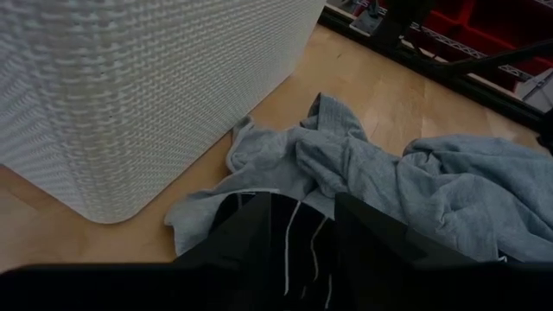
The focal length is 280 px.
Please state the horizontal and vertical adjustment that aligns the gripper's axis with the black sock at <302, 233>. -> Right 0.2 in, down 2.2 in.
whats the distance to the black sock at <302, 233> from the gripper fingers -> Roughly 3.3 in.
